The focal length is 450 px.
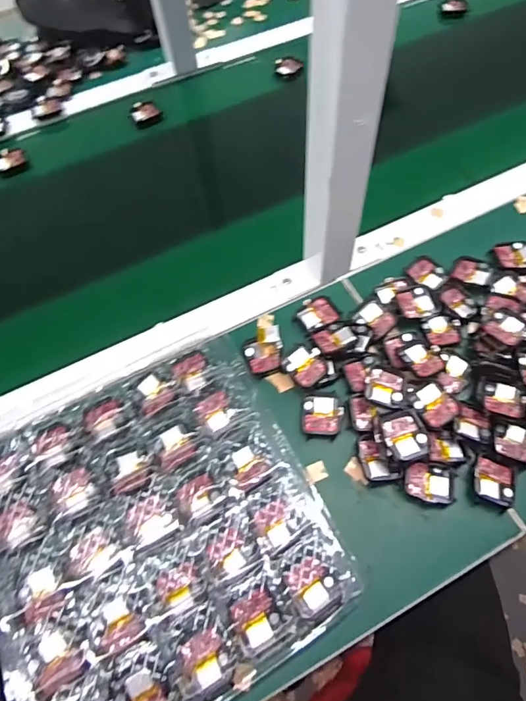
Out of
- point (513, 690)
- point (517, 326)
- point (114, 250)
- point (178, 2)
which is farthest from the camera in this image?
point (114, 250)

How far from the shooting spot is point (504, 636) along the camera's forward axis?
1.796 feet

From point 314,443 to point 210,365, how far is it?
12.7cm

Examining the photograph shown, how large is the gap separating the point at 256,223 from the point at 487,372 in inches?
13.96

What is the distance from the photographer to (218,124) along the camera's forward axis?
836 mm

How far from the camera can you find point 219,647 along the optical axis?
35.5 centimetres

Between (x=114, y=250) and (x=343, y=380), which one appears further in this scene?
(x=114, y=250)

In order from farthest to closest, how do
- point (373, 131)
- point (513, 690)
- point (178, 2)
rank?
point (178, 2), point (513, 690), point (373, 131)

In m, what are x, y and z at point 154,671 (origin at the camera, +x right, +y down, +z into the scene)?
(-0.080, 0.238, 0.346)

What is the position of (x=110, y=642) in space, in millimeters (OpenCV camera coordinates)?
(-115, 221, 354)

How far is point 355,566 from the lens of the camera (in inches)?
14.72

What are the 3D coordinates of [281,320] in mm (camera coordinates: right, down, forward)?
(21, -34, 486)

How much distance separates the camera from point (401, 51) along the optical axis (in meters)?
1.13

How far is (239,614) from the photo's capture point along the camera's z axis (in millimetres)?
358

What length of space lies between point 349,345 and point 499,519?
20.1cm

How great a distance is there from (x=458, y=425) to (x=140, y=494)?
291mm

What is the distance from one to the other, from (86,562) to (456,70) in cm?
145.3

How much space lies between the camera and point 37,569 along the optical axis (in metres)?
0.38

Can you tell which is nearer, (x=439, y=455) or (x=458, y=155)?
(x=439, y=455)

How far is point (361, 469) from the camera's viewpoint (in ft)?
1.33

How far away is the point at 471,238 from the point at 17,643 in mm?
583

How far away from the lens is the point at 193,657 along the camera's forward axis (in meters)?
0.35

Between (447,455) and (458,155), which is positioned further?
(458,155)
